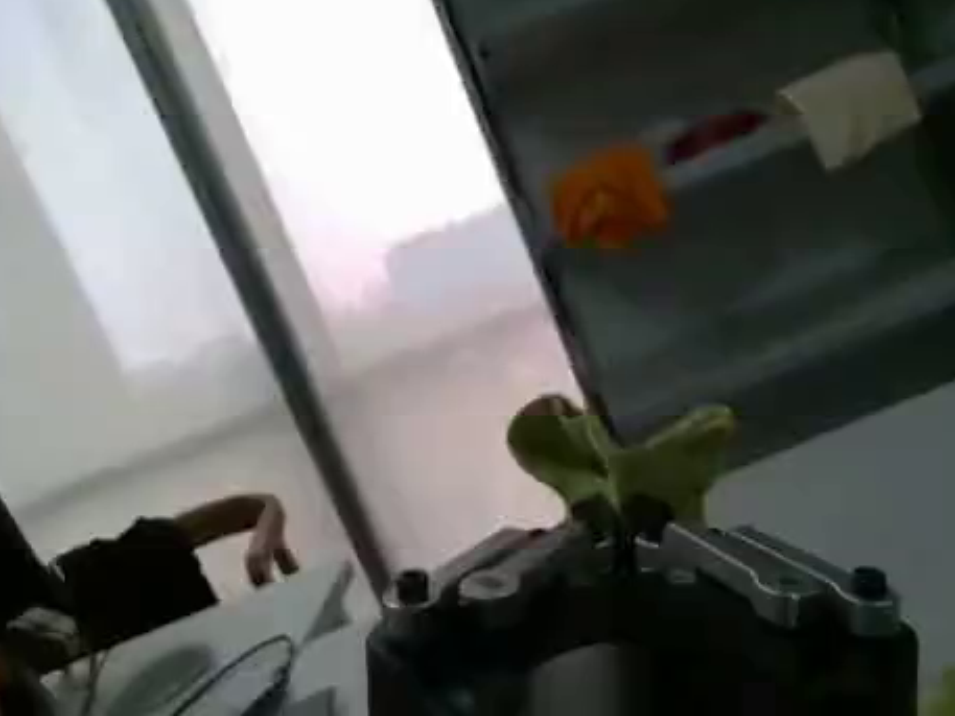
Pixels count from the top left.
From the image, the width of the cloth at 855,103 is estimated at 19.9 cm.
